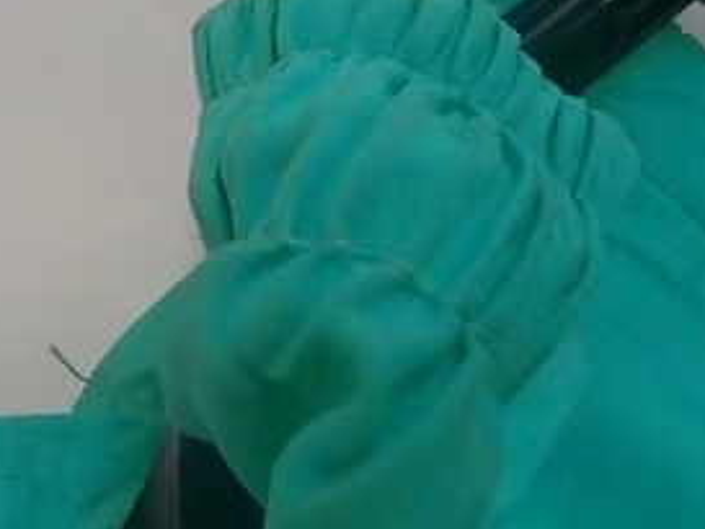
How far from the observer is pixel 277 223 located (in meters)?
0.066

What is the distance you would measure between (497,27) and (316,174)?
0.024m

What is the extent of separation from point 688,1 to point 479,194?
0.691 feet

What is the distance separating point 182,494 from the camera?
0.064 meters

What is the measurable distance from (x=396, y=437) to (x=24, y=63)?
0.327m

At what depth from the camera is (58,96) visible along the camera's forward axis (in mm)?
343

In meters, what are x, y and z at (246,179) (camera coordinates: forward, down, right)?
(0.069, -0.006, -0.007)

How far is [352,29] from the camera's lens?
0.080 metres

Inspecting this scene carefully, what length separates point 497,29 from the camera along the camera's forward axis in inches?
3.27

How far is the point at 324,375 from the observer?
6.2 centimetres

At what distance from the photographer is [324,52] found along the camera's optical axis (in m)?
0.077

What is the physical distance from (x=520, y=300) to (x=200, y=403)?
0.022 meters

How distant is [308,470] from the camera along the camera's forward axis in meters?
0.060

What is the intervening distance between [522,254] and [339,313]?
14 millimetres

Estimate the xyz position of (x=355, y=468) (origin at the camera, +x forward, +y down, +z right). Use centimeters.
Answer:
(6.0, 1.2, 0.0)

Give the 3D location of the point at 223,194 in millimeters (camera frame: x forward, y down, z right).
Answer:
(72, -5, -9)

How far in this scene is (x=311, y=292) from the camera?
63 millimetres
